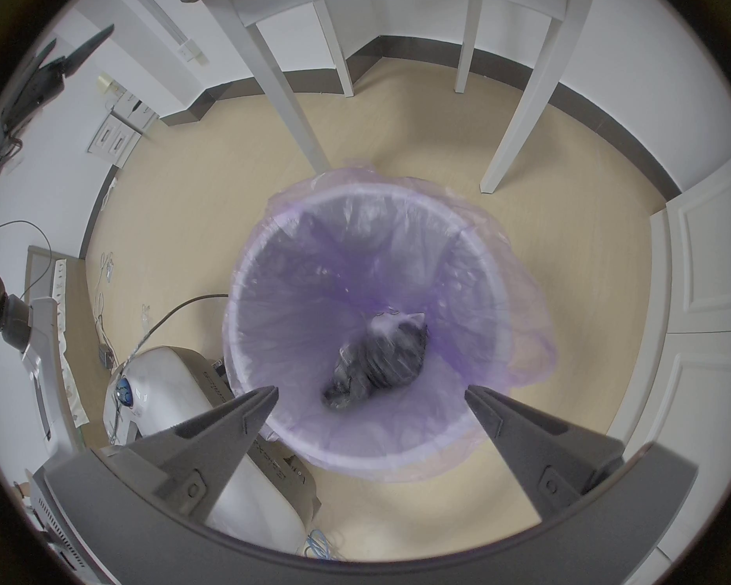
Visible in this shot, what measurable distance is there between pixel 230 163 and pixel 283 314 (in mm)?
648

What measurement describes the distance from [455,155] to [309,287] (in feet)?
1.441

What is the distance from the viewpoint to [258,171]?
0.483 metres

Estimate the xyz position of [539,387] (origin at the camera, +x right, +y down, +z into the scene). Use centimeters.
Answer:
(34.5, 19.0, 30.4)

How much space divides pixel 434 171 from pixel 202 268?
0.650 meters

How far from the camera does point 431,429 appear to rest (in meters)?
0.126

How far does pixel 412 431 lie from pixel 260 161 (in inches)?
27.13

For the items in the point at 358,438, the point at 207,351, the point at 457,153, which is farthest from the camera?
the point at 207,351

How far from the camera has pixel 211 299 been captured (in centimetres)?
46.3

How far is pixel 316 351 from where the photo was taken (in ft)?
0.737

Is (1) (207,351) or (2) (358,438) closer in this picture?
(2) (358,438)

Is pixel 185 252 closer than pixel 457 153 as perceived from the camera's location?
No

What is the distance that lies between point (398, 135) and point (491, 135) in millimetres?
237

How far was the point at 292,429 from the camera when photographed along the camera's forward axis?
14.3 cm

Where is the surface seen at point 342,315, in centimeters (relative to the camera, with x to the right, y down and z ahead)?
(-3.1, 3.0, 26.8)

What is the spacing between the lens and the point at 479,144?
377mm

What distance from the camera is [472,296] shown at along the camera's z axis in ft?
0.465

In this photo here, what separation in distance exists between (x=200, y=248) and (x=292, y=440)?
614mm

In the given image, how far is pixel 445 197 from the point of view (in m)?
0.142

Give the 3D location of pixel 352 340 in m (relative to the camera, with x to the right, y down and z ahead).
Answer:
(-0.018, 0.063, 0.265)

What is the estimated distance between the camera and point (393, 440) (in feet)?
0.435

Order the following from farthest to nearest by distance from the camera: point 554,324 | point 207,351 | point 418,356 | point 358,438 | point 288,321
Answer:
1. point 207,351
2. point 554,324
3. point 418,356
4. point 288,321
5. point 358,438

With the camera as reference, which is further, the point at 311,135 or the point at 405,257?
the point at 311,135
